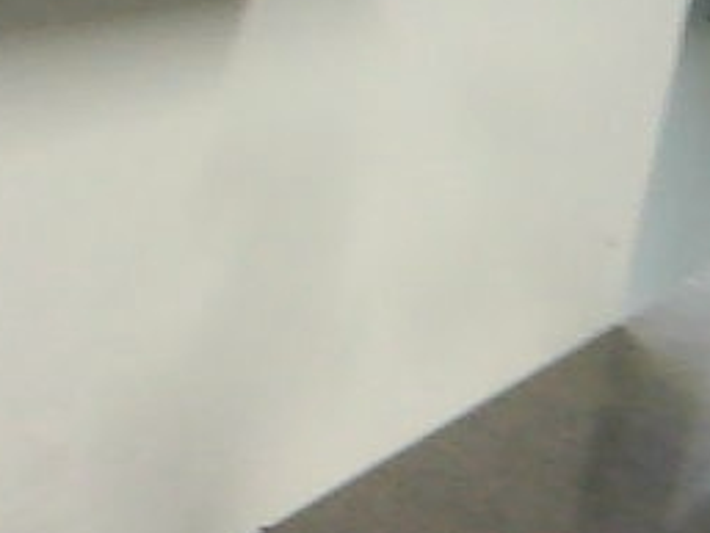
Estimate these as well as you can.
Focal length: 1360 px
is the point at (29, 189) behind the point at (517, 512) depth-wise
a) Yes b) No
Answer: b
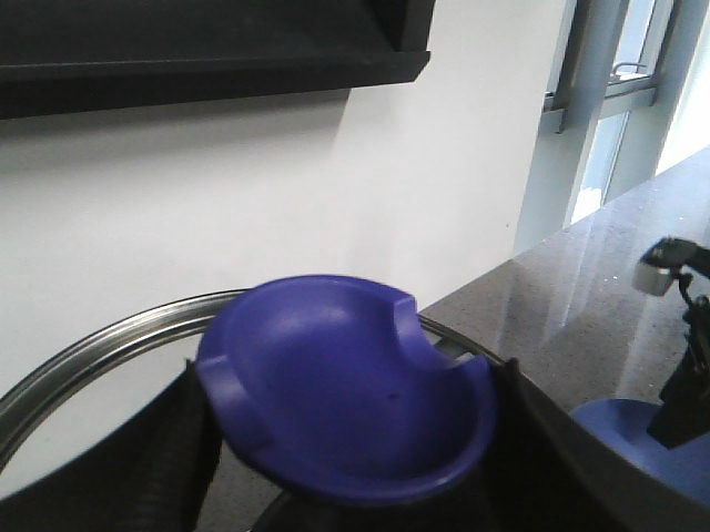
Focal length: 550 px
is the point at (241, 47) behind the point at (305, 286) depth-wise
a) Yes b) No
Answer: a
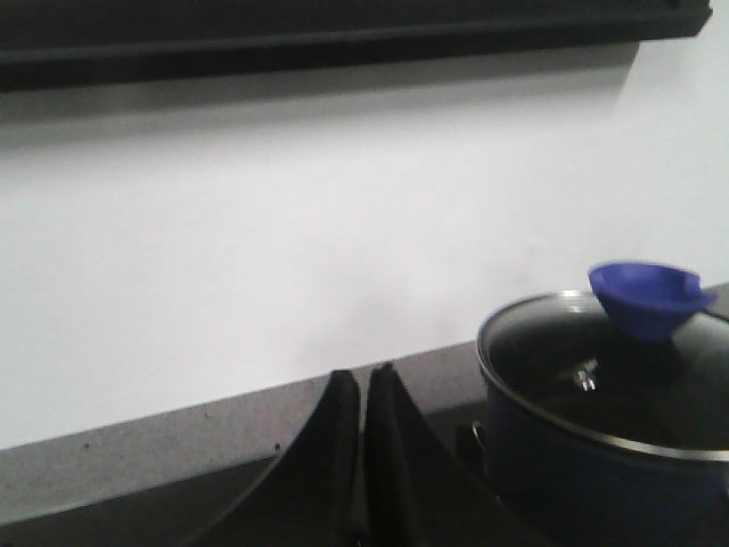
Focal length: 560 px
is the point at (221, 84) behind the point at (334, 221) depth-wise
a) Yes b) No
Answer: b
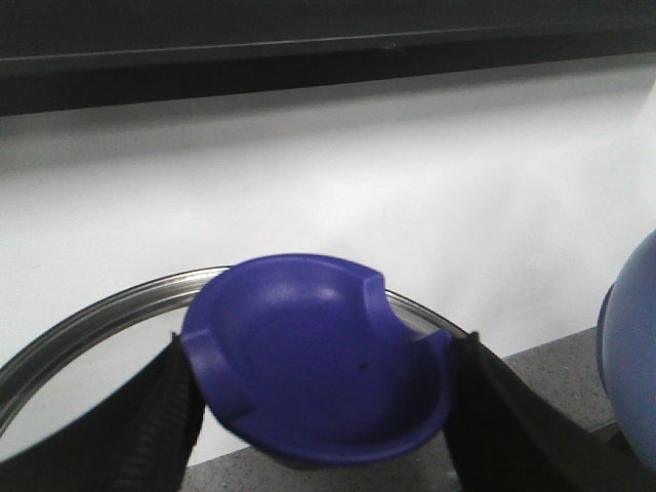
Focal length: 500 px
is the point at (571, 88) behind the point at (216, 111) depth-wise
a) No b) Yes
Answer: b
